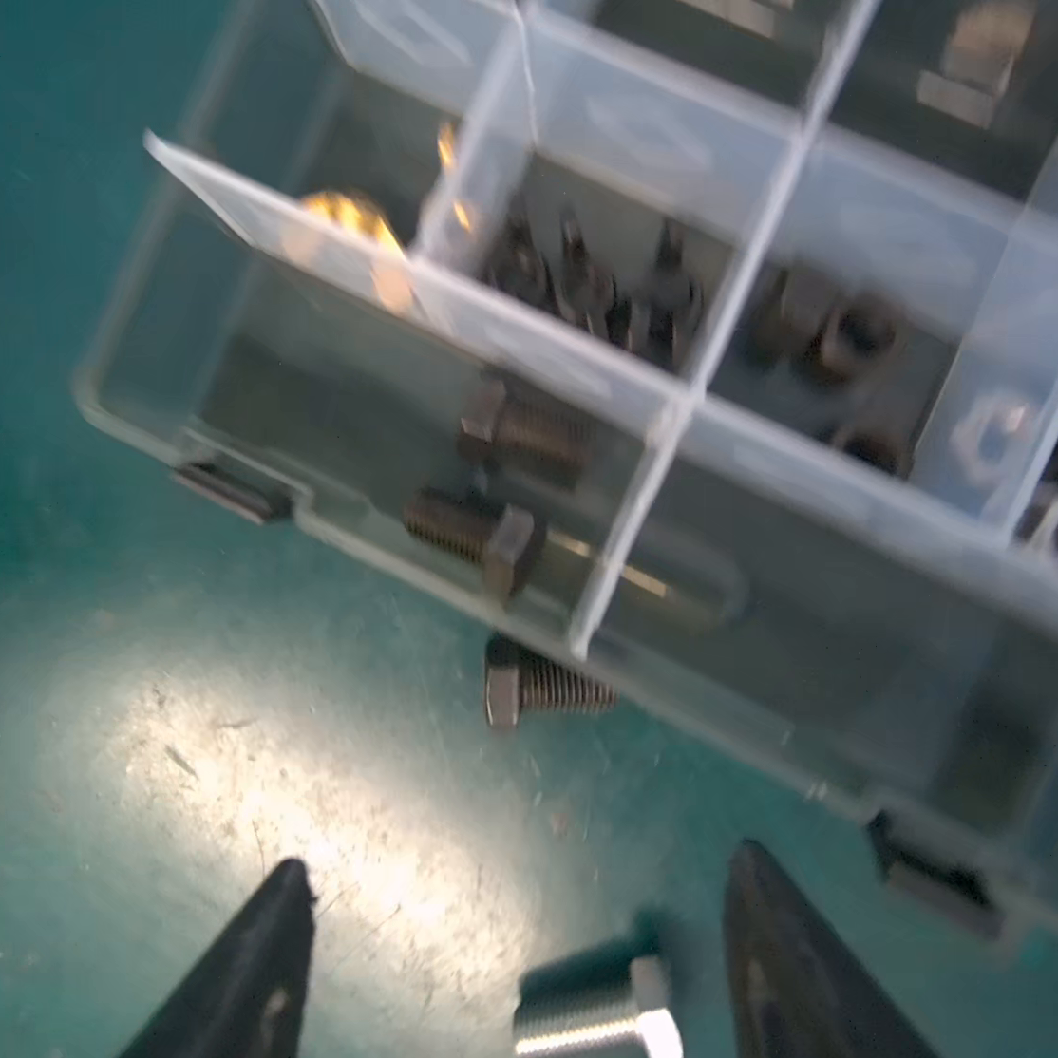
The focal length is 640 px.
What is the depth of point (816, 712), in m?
0.197
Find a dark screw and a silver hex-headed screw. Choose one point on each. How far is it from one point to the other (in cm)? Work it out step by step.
Dark screw: at (541, 685), depth: about 18.9 cm
Silver hex-headed screw: at (595, 1016), depth: about 19.0 cm
Gap across the image: about 9.4 cm
Depth gap = 19.0 - 18.9 = 0.1 cm
Straight-line distance = sqrt(gap across the image^2 + depth gap^2) = sqrt(9.4^2 + 0.1^2) = 9.4 cm
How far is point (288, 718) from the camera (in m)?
0.213
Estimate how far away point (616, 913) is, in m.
0.202
